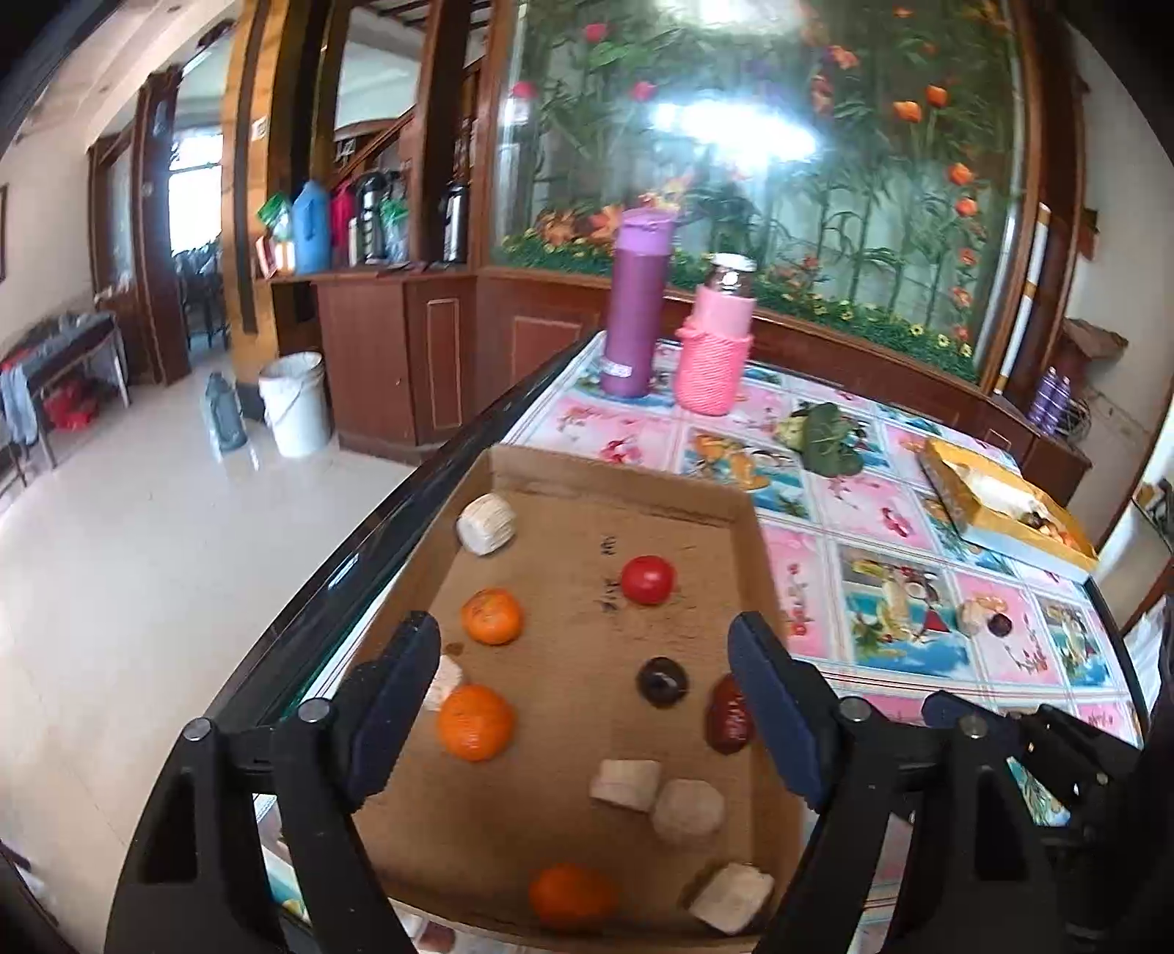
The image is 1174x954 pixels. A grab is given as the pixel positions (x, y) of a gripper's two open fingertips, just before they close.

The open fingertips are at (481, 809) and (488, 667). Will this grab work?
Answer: Yes

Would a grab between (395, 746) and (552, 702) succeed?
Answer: Yes

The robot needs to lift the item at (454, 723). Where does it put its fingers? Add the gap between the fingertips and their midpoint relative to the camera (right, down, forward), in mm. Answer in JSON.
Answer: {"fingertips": [[419, 743], [535, 721]], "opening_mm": 58, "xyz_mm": [-52, 115, 190]}

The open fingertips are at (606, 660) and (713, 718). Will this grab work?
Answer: No

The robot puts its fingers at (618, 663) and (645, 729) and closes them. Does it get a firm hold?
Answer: No

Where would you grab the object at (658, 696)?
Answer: [[619, 724], [696, 658]]

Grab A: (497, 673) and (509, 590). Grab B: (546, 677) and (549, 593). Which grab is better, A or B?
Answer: A

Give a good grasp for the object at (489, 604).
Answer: [[492, 682], [501, 582]]

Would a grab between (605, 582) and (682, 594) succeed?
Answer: Yes

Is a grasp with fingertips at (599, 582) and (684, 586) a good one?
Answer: Yes

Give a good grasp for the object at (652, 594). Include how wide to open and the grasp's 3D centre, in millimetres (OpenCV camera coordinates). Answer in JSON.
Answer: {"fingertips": [[592, 602], [690, 578]], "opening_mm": 70, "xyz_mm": [37, 61, 279]}

